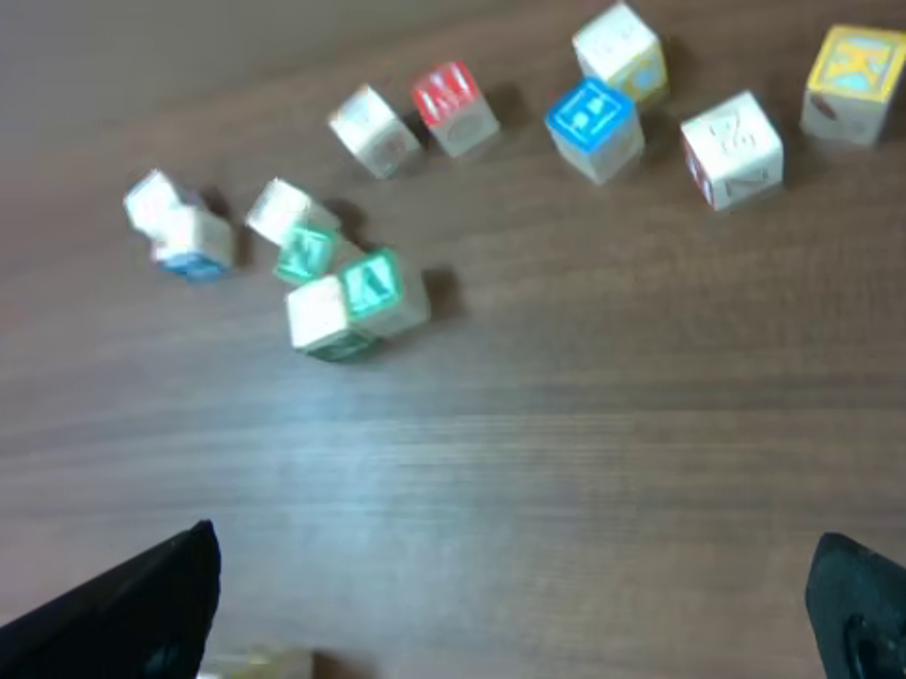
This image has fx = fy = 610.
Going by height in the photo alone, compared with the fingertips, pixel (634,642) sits lower.
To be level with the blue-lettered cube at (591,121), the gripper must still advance 21.7 cm.
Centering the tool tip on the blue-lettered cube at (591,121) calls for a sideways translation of 3.4 cm to the right.
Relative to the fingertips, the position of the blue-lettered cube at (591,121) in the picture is higher.
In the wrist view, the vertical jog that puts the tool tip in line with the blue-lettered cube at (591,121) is 4.6 cm up.
